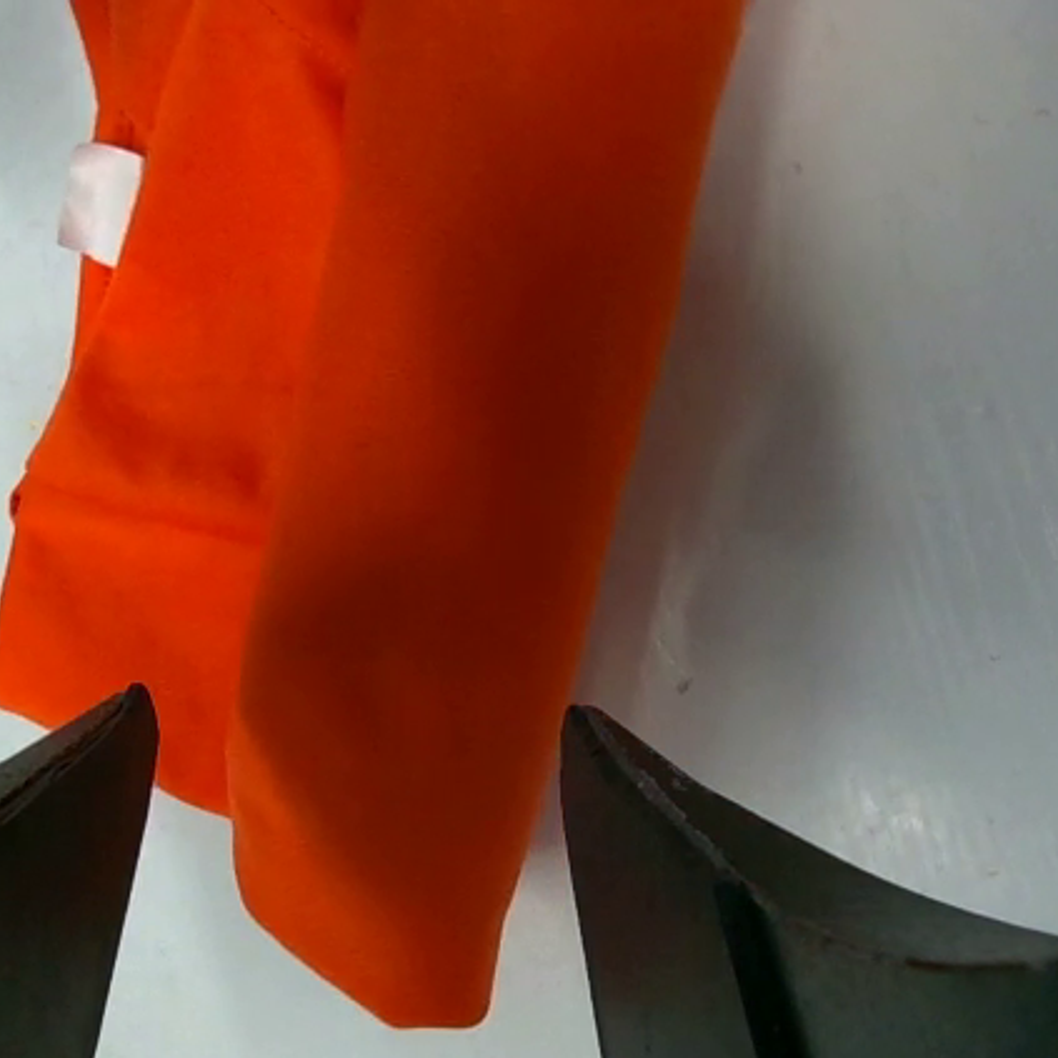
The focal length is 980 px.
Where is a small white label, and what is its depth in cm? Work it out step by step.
Position in the image: (101, 193)
Edges: (88, 257), (110, 146)
Span in pixels = √((110 - 88)² + (257 - 146)²) = 113 px
Physical span ≈ 2.6 cm
Distance from the camera = focal length · physical span / span in pixels = 980 · 2.6 / 113 = 22.5 cm
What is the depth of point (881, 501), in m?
0.168
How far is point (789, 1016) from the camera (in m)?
0.064
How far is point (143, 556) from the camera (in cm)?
22.5
